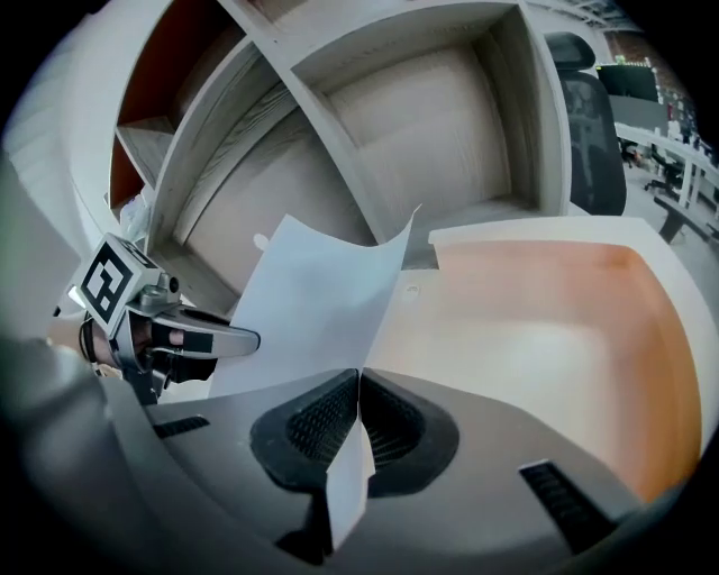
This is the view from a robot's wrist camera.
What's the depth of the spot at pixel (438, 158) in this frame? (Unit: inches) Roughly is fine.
9 in
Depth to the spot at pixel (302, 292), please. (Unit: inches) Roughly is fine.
7 in
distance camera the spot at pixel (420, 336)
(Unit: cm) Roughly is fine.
15 cm
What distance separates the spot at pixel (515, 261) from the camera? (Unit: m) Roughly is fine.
0.13 m
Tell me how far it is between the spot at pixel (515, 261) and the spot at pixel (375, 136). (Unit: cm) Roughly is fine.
26 cm
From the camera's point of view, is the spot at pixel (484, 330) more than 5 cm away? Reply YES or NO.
YES
